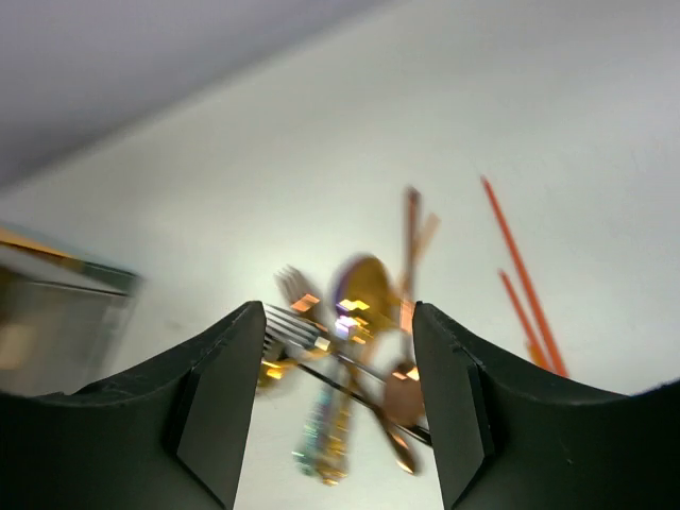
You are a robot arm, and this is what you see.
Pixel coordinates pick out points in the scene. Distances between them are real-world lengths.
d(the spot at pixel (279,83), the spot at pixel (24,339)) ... 35.9 centimeters
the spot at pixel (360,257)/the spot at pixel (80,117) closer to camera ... The spot at pixel (360,257)
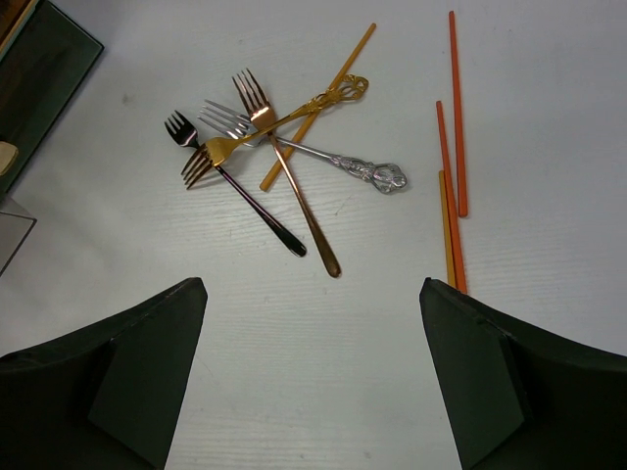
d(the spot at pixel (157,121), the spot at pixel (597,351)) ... 42.0 centimeters
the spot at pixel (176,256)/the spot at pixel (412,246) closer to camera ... The spot at pixel (412,246)
